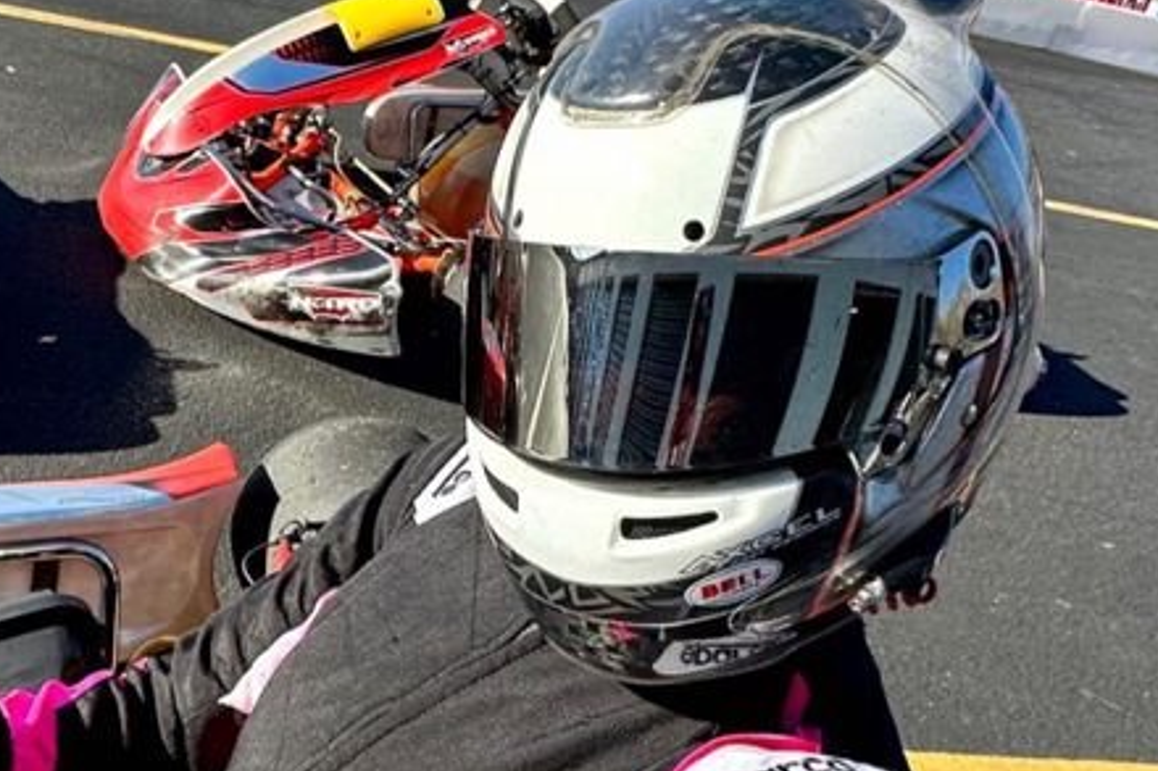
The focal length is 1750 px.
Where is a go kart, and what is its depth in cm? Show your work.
Pixel: (335, 161)
Edges: (159, 274), (569, 9)
Apparent size = √((569 - 159)² + (274 - 9)²) = 488 px
Actual size ≈ 132.9 cm
Distance from the camera = focal length × actual size / apparent size = 1750 × 132.9 / 488 = 476.6 cm
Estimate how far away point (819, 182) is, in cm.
197.5
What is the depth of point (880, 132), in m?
2.014
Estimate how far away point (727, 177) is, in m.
1.971
